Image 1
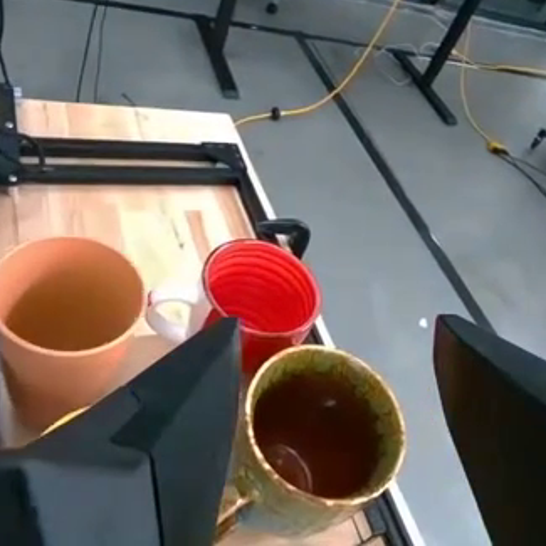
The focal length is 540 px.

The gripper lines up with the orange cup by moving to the left.
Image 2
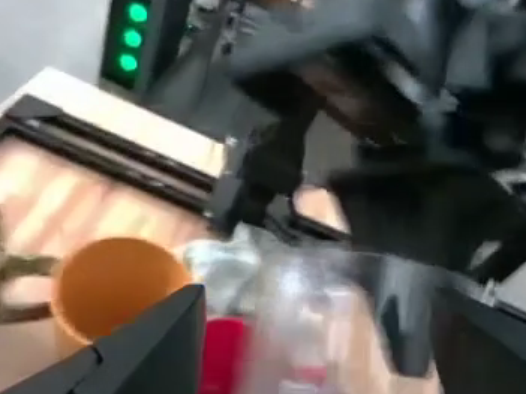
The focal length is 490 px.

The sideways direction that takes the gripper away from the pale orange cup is right.
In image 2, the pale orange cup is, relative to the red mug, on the left.
